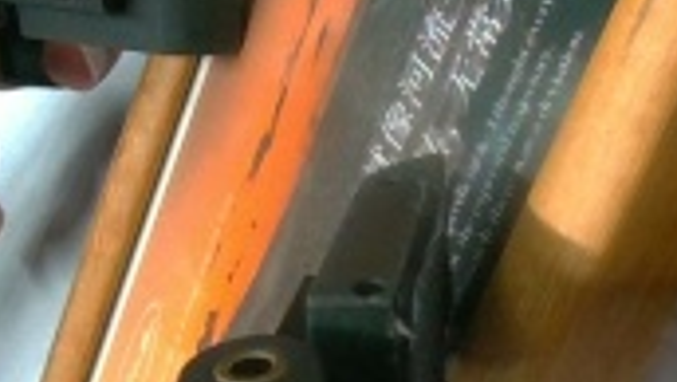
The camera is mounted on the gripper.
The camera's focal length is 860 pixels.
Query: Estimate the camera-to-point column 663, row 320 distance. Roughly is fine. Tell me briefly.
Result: In this image, the depth of point column 663, row 320 is roughly 88 millimeters.
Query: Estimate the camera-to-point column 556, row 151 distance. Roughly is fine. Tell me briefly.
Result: In this image, the depth of point column 556, row 151 is roughly 84 millimeters.
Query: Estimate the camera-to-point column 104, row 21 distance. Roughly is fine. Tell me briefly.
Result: In this image, the depth of point column 104, row 21 is roughly 163 millimeters.
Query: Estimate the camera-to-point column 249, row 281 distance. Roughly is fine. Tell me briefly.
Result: In this image, the depth of point column 249, row 281 is roughly 153 millimeters.
